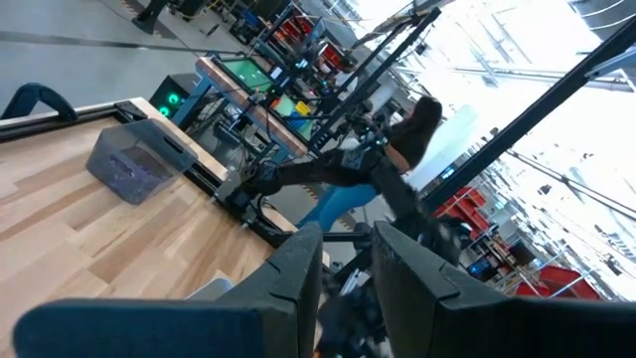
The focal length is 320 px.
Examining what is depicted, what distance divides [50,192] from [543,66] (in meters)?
4.619

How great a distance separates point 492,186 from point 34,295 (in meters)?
5.168

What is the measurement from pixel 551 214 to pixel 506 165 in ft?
2.757

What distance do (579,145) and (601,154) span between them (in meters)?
0.255

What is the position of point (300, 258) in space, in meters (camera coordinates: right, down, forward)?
(-0.005, 0.018, 0.076)

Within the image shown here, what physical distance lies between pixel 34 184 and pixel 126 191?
0.135 meters

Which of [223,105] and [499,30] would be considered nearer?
[223,105]

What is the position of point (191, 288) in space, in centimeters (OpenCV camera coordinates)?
(-23.4, 19.5, 58.2)

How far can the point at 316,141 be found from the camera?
6.594 ft

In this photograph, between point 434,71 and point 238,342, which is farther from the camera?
point 434,71

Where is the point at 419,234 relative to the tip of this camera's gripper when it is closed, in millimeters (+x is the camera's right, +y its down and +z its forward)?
(123, 51, 319)

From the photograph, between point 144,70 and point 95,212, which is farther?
point 144,70

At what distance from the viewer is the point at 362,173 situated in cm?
59.6

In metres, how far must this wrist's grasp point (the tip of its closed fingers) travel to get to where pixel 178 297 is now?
0.536

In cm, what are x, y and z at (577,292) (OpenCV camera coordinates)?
(284.7, 122.8, 351.6)

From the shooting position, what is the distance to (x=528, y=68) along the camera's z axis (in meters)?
3.899

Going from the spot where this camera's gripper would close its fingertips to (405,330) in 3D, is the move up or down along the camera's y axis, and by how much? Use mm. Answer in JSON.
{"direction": "down", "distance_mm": 17}

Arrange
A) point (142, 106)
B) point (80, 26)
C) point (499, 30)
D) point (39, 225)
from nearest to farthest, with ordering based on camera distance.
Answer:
1. point (39, 225)
2. point (142, 106)
3. point (80, 26)
4. point (499, 30)

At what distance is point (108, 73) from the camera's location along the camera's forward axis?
8.404ft

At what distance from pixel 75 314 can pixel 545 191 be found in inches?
203.83

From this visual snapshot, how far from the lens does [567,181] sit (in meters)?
3.956

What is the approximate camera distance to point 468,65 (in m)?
4.620

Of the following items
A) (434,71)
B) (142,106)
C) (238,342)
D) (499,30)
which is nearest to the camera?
(238,342)

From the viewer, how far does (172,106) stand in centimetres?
214.4

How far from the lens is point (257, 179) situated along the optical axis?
803 millimetres

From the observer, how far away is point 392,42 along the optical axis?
244.7cm

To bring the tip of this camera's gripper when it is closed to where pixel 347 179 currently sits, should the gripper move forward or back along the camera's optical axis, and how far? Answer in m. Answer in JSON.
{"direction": "forward", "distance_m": 0.515}
